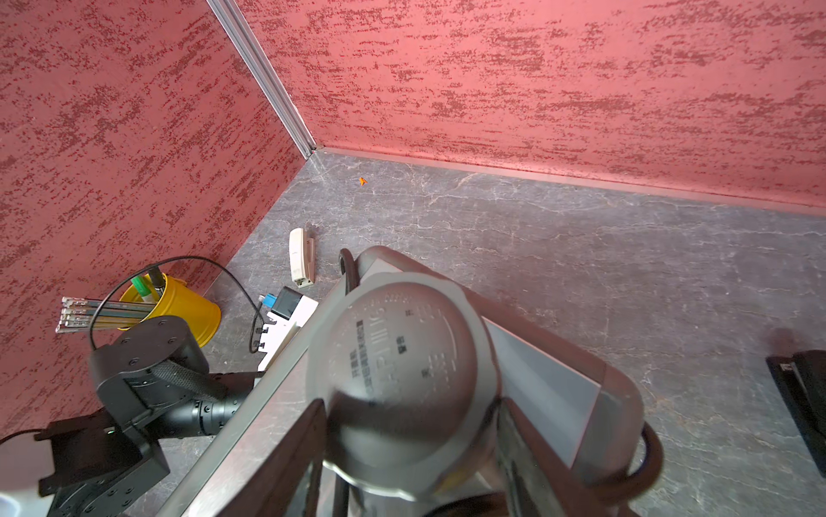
lateral correction for the grey dome located at (402, 357) = Left by 0.2 cm
the grey dome located at (402, 357) vertical offset from gripper line, gripper frame = Up by 2.1 cm
